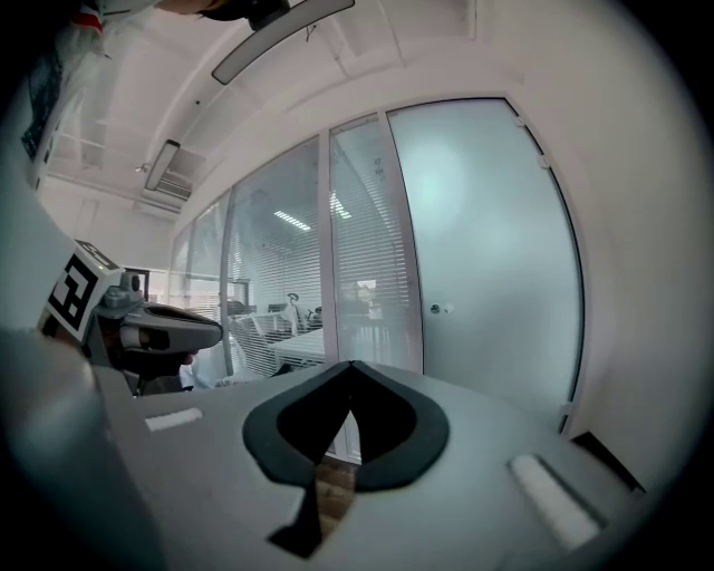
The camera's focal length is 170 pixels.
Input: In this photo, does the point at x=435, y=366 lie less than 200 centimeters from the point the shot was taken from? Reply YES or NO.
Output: YES
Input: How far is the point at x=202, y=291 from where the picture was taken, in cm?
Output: 135.7 centimeters
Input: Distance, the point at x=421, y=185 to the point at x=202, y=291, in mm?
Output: 2054 millimeters
